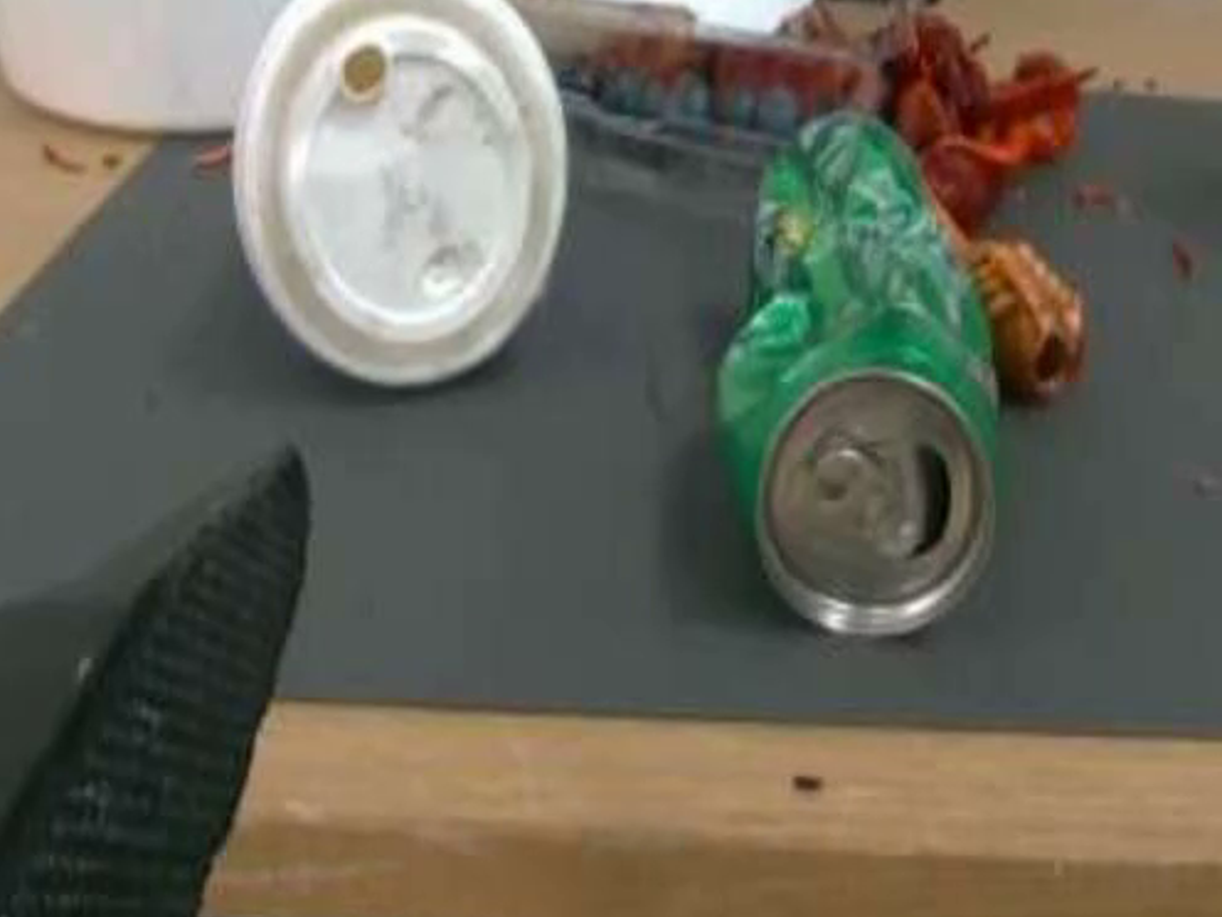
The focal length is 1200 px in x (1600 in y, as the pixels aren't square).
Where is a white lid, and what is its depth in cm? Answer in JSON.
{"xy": [397, 166], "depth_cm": 32.6}
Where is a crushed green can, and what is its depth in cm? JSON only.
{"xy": [861, 412], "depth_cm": 26.2}
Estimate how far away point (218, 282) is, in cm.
39.5
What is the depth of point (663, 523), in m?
0.309
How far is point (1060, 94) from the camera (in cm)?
50.3
